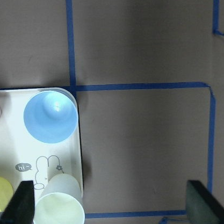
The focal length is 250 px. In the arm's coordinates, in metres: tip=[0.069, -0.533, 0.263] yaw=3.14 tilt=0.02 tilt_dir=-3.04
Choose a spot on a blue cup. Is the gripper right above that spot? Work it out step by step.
Blue cup: pixel (51, 116)
Going straight down, the gripper lands at: (98, 112)
Gap right in the image ~ -0.081 m
Gap up in the image ~ -0.005 m
Image right, in the arm's axes = (cos(yaw), sin(yaw)) = (cos(3.14), sin(3.14)) = (-1.000, 0.002)
Image up, in the arm's axes = (-sin(yaw), cos(yaw)) = (-0.002, -1.000)
Move = gap right * image right + gap up * image up = -0.081 * (-1.000, 0.002) + (-0.005) * (-0.002, -1.000) = (0.081, 0.005) m
Target = tip + move = (0.069, -0.533) + (0.081, 0.005) = (0.150, -0.528) m
Length of the move = sqrt(0.081**2 + 0.005**2) = 0.081 m
Lined up (within 0.02 m)? 0.081 >= 0.02, so no
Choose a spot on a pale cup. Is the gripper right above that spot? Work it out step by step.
Pale cup: pixel (59, 207)
Going straight down, the gripper lands at: (98, 112)
Gap right in the image ~ -0.073 m
Gap up in the image ~ -0.165 m
Image right, in the arm's axes = (cos(yaw), sin(yaw)) = (cos(3.14), sin(3.14)) = (-1.000, 0.002)
Image up, in the arm's axes = (-sin(yaw), cos(yaw)) = (-0.002, -1.000)
Move = gap right * image right + gap up * image up = -0.073 * (-1.000, 0.002) + (-0.165) * (-0.002, -1.000) = (0.073, 0.165) m
Target = tip + move = (0.069, -0.533) + (0.073, 0.165) = (0.142, -0.368) m
Length of the move = sqrt(0.073**2 + 0.165**2) = 0.180 m
Lined up (within 0.02 m)? 0.180 >= 0.02, so no
